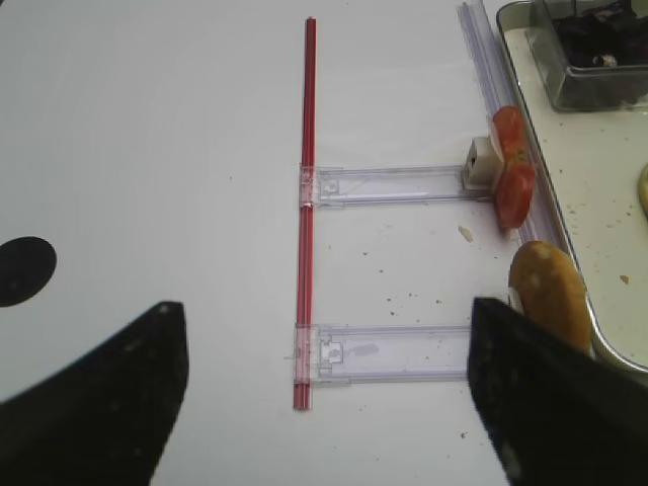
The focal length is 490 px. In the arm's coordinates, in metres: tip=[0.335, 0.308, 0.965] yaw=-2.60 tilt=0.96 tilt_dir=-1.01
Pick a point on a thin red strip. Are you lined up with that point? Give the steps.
Thin red strip: at (305, 273)
Going straight down, the gripper lands at: (333, 461)
Offset right in the image ≈ -0.019 m
Offset up in the image ≈ 0.126 m
Image right, in the arm's axes = (cos(yaw), sin(yaw)) = (cos(-2.60), sin(-2.60)) = (-0.857, -0.516)
Image up, in the arm's axes = (-sin(yaw), cos(yaw)) = (0.516, -0.857)
Move = offset right × image right + offset up × image up = -0.019 × (-0.857, -0.516) + 0.126 × (0.516, -0.857) = (0.081, -0.098) m
Goal = tip + move = (0.335, 0.308) + (0.081, -0.098) = (0.416, 0.210) m
Length of the move = √(0.081² + (-0.098)²) = 0.127 m
Lined up (within 0.02 m)? 0.127 ≥ 0.02, so no
